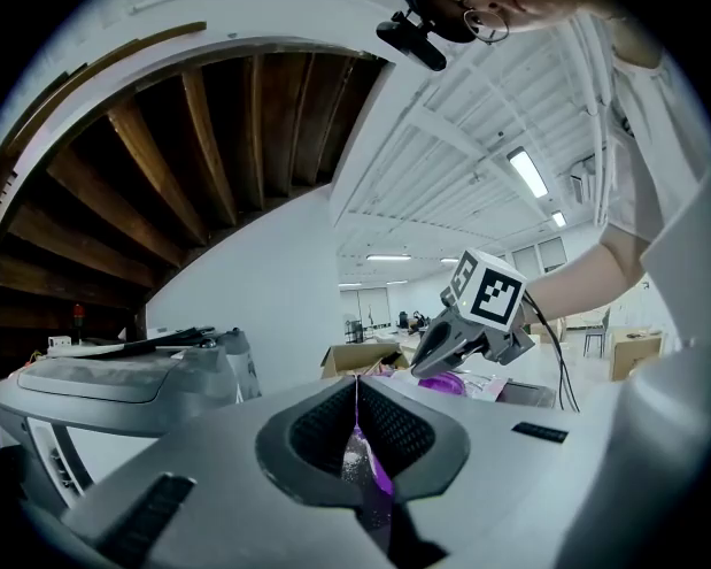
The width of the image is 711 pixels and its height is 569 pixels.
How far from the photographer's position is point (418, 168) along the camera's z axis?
1.731 m

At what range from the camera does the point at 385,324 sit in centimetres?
560.7

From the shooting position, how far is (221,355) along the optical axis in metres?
0.340

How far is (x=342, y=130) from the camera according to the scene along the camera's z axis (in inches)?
45.68

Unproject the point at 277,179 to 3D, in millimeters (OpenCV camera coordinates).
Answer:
(-646, -876, 1241)

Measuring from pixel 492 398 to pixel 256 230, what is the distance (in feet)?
5.779

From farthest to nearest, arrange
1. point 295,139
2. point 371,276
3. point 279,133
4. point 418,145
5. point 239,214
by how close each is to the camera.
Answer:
point 371,276, point 418,145, point 239,214, point 295,139, point 279,133

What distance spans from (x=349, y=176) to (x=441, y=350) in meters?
1.712

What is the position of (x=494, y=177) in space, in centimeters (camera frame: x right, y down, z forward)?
(188.1, -145.5, 176.0)

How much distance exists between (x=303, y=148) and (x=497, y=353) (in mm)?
1622

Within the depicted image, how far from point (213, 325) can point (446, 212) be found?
351.5 centimetres

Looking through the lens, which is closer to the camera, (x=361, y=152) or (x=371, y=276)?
(x=361, y=152)

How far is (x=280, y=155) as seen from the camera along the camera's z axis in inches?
39.55

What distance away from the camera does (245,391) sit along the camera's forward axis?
2.422 feet

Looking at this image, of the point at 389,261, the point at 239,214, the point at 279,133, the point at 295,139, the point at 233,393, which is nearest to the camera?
the point at 233,393

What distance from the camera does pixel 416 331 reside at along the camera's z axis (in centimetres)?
525.6

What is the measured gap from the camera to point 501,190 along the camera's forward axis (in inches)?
78.35

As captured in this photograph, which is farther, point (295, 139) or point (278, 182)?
point (278, 182)

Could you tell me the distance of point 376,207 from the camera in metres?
2.496

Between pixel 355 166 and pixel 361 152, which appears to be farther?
pixel 355 166

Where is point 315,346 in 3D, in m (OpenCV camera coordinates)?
(-0.369, 0.572, 1.509)

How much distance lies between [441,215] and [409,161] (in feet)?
5.009

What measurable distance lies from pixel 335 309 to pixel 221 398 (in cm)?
143.4
